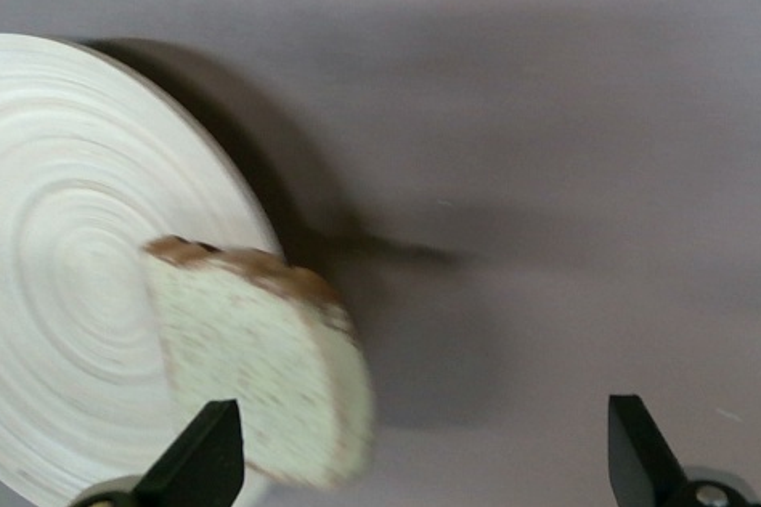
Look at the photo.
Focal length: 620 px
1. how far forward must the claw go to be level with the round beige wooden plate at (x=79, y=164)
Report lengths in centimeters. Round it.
19
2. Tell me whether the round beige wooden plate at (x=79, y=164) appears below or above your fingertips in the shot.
above
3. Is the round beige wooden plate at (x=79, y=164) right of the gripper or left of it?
left
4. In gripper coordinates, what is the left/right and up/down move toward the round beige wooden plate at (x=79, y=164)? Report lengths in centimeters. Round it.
left: 20, up: 5
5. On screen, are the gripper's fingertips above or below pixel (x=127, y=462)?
above
